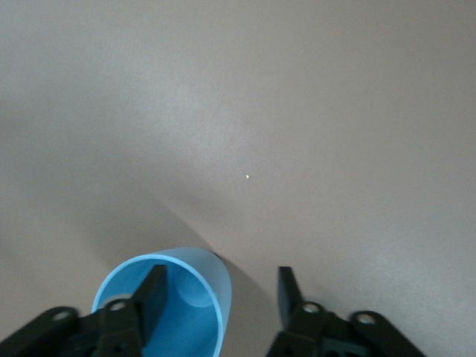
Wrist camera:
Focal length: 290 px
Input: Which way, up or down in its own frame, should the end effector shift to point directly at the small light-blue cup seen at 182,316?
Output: down
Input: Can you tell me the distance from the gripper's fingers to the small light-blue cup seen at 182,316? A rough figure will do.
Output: roughly 0.11 m
